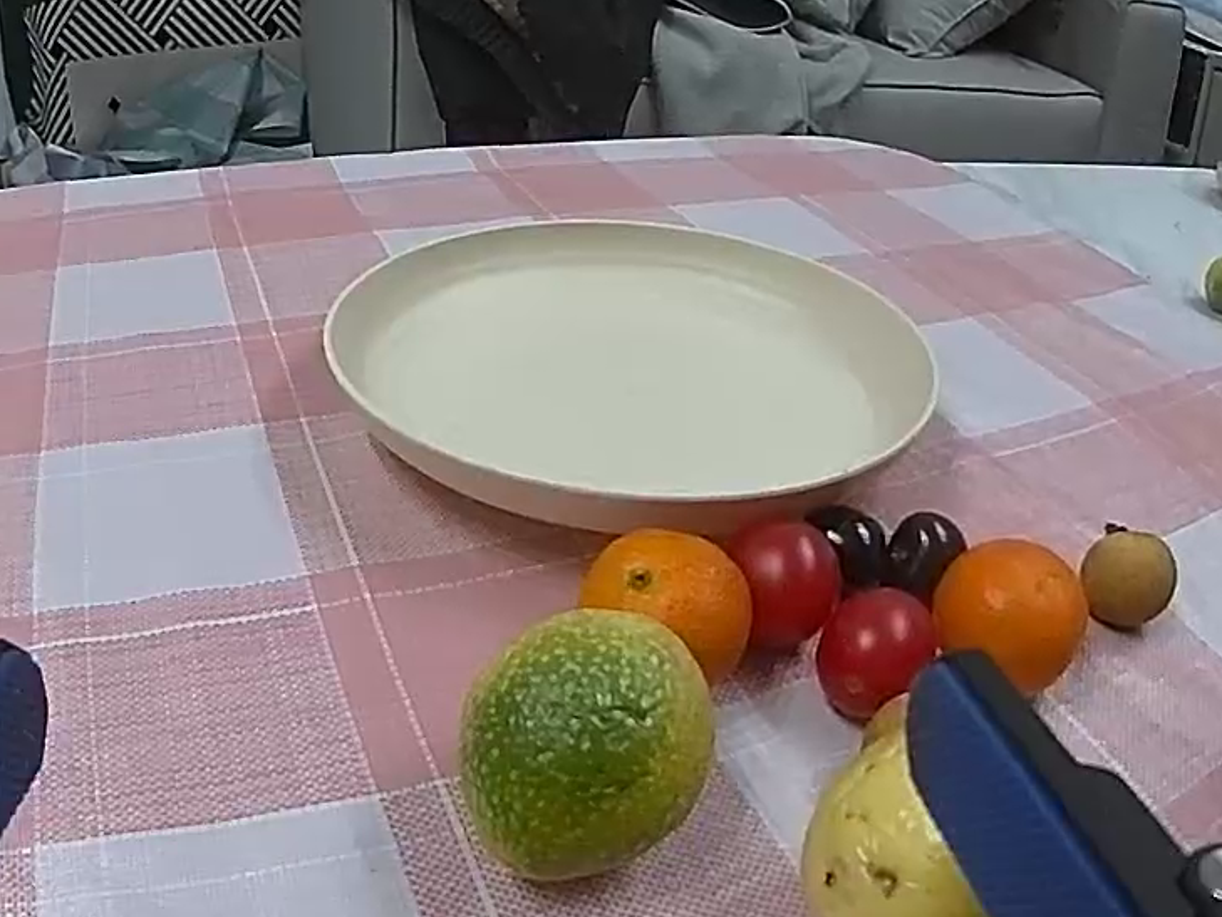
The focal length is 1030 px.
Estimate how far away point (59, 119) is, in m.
1.699
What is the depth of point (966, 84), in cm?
132.7
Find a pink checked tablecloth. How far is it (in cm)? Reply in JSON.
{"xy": [166, 475], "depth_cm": 30.4}
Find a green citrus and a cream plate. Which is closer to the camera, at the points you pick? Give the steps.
Green citrus: at (585, 768), depth: about 16.8 cm
Cream plate: at (904, 391), depth: about 31.1 cm
Compare the depths: 16.8 < 31.1
Answer: green citrus
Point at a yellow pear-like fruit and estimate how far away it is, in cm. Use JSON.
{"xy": [887, 894], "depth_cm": 14.3}
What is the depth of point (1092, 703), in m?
0.218
